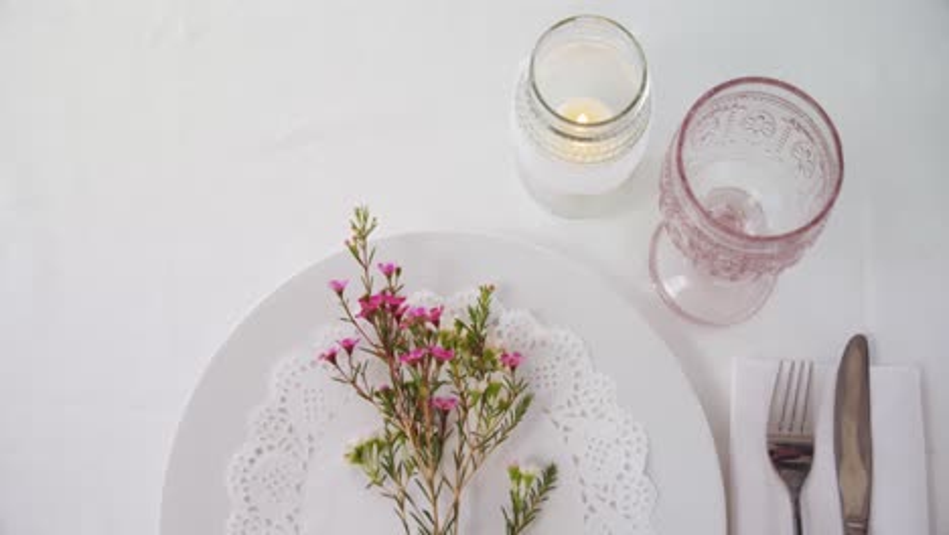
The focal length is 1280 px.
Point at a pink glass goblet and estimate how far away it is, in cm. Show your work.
Location: (743, 197)
Edge pixels: (690, 319), (789, 86)
Size in pixels = √((789 - 690)² + (319 - 86)²) = 253 px
Physical size ≈ 14.0 cm
Distance = focal length × physical size / size in pixels = 1280 × 14.0 / 253 = 70.8 cm
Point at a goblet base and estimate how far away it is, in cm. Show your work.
Location: (702, 286)
Edge pixels: (649, 262), (757, 311)
Size in pixels = √((757 - 649)² + (311 - 262)²) = 119 px
Physical size ≈ 6.7 cm
Distance = focal length × physical size / size in pixels = 1280 × 6.7 / 119 = 72.1 cm
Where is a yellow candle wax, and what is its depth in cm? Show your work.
Location: (585, 110)
Edge pixels: (558, 108), (611, 112)
Size in pixels = √((611 - 558)² + (112 - 108)²) = 53 px
Physical size ≈ 3.0 cm
Distance = focal length × physical size / size in pixels = 1280 × 3.0 / 53 = 72.5 cm
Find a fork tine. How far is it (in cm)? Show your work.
Location: (777, 400)
Edge pixels: (773, 432), (781, 361)
Size in pixels = √((781 - 773)² + (432 - 361)²) = 71 px
Physical size ≈ 3.9 cm
Distance = focal length × physical size / size in pixels = 1280 × 3.9 / 71 = 70.3 cm
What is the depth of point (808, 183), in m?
0.707
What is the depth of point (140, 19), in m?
0.796
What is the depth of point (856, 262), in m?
0.738
